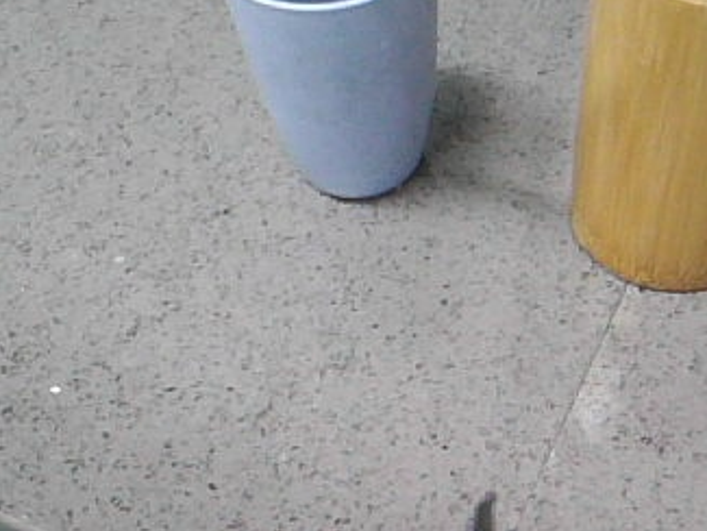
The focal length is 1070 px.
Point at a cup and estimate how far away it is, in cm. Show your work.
Position in the image: (342, 66)
Edge pixels: (240, 35), (436, 35)
Apparent span = 436 − 240 = 196 px
Physical span ≈ 7.0 cm
Depth = focal length × physical span ÷ apparent span = 1070 × 7.0 ÷ 196 = 38.2 cm
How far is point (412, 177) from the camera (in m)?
0.451
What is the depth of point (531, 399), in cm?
38.5
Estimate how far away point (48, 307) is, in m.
0.420
